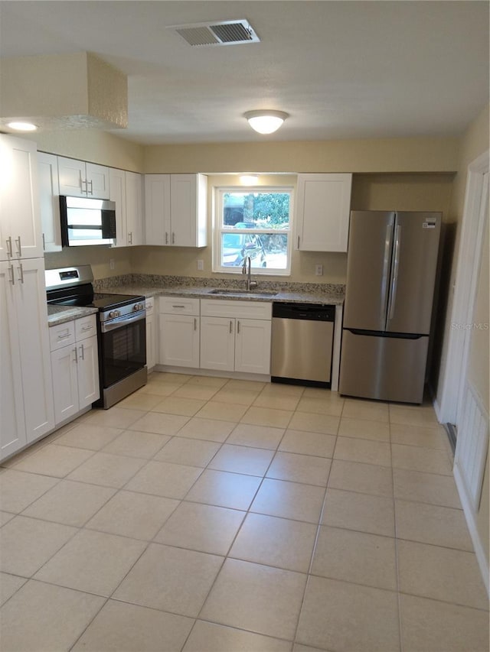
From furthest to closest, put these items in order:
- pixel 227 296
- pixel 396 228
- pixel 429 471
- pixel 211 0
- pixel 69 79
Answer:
pixel 227 296 → pixel 396 228 → pixel 429 471 → pixel 69 79 → pixel 211 0

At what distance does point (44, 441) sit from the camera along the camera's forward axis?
335cm

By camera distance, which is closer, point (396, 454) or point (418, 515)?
point (418, 515)

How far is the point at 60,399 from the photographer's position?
11.2 feet

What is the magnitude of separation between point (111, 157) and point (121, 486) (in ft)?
10.1

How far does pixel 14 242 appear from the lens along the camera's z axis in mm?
2844

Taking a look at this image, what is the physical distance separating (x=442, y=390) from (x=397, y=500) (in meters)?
1.44

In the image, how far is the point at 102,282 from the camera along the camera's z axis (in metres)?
4.86

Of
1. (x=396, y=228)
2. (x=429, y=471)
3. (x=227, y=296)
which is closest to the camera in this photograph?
(x=429, y=471)

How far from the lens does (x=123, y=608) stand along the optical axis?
6.24 ft

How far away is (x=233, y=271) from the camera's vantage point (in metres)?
5.30

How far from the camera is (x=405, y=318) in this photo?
4094 millimetres

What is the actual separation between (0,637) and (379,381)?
339cm

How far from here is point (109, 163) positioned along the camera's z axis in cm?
436

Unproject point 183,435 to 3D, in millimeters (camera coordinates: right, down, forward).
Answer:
(-471, 836, 3520)

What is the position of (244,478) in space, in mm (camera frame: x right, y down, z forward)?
(-2, 971, 2924)

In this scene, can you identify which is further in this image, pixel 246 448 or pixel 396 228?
pixel 396 228

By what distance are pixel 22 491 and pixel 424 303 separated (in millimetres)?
3375

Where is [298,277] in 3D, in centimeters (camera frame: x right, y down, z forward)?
(58, -54, 507)

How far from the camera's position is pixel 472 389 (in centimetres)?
266

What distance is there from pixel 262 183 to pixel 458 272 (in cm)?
234

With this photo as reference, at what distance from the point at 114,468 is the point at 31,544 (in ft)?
2.54

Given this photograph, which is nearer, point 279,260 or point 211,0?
point 211,0
